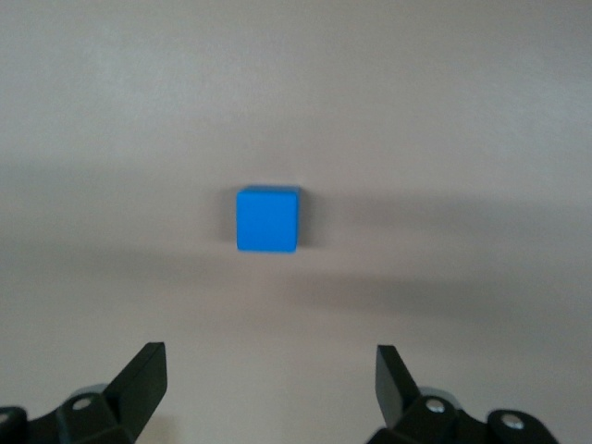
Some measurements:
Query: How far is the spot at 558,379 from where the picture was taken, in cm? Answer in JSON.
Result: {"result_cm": 35.9}
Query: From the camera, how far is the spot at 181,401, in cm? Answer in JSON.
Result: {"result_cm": 38.6}
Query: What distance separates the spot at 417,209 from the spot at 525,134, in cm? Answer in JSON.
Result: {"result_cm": 11.0}
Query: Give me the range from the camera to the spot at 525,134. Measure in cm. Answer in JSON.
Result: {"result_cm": 30.5}
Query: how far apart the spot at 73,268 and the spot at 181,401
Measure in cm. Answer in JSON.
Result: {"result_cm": 18.1}
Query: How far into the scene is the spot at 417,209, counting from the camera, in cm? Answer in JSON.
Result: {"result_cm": 32.5}
